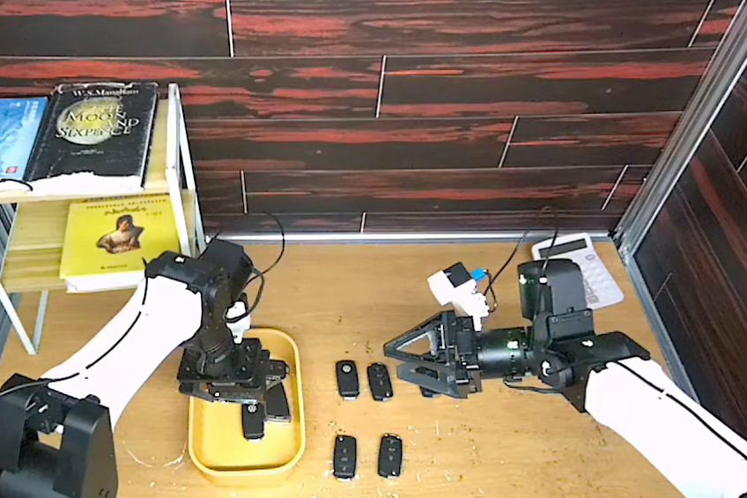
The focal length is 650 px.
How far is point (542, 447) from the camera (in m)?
0.968
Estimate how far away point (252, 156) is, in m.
1.098
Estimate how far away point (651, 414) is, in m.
0.546
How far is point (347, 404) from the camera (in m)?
1.017
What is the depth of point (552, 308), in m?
0.672
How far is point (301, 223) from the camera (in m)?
1.250
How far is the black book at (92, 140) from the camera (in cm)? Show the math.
Edges: (36, 140), (149, 140)
Physical span: about 15.1 cm
Apparent span = 149 - 36 = 113 px
Distance = focal length * physical span / apparent span = 650 * 15.1 / 113 = 86.9 cm
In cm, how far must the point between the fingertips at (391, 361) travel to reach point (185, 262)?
27.7
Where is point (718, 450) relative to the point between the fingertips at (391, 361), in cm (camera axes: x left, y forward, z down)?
-20.5, -28.4, 4.3
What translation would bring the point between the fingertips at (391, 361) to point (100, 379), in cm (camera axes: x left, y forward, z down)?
28.1, -24.3, -0.7
